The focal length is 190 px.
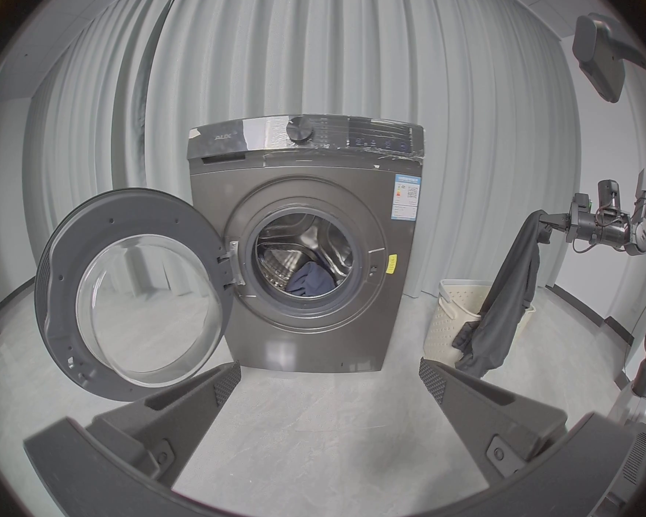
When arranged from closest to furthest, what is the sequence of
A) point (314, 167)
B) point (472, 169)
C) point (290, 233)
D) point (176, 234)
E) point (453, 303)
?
point (176, 234) → point (314, 167) → point (453, 303) → point (290, 233) → point (472, 169)

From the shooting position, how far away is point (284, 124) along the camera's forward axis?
1.254ft

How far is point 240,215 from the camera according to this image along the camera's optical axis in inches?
18.57

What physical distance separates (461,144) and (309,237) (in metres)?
1.027

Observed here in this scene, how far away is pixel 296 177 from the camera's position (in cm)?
43.2

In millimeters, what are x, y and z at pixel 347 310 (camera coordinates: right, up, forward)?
(75, -155, 564)

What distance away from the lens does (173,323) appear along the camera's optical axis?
2.856ft

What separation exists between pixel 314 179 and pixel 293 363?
0.620m

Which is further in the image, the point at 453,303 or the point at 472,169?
the point at 472,169

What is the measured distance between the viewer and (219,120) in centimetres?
80.9

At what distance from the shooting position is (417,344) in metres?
0.825

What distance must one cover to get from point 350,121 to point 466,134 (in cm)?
95.7

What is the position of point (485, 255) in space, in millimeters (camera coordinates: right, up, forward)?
(1167, 32, 1122)

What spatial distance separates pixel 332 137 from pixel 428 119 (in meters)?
0.879

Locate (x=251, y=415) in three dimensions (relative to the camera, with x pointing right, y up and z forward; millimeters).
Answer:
(-241, -523, 500)

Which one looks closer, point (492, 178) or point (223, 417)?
point (223, 417)

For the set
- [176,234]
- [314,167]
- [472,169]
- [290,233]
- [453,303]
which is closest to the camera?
[176,234]

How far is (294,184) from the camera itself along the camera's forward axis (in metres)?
0.440

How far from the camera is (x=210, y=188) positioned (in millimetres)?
435

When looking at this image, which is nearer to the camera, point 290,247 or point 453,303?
point 453,303

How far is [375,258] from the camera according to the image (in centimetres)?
50.4

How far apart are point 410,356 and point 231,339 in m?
0.753

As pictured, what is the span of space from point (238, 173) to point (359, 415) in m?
0.805
